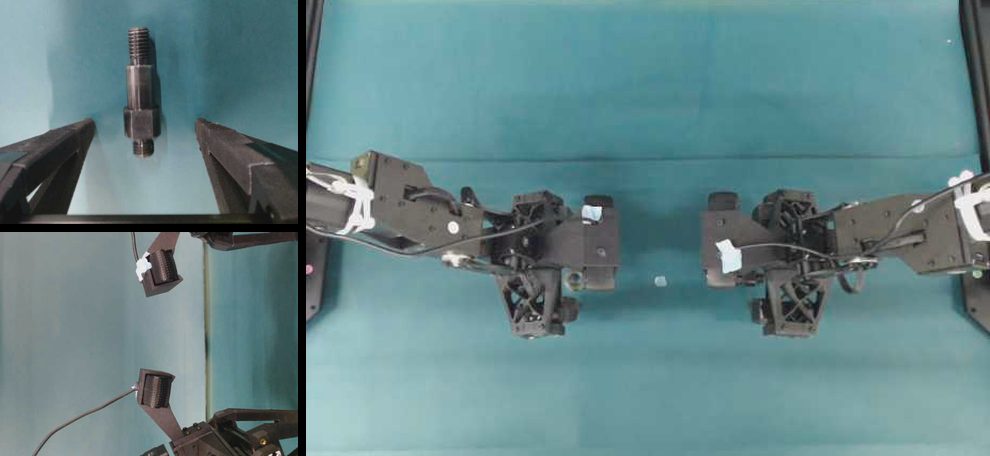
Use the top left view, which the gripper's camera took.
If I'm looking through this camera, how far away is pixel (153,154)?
About 6.8 inches.
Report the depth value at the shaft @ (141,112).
About 6.0 inches.
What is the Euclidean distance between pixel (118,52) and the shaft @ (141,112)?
About 1.3 inches.
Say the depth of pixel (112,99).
About 6.5 inches.
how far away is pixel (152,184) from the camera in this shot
About 7.0 inches.
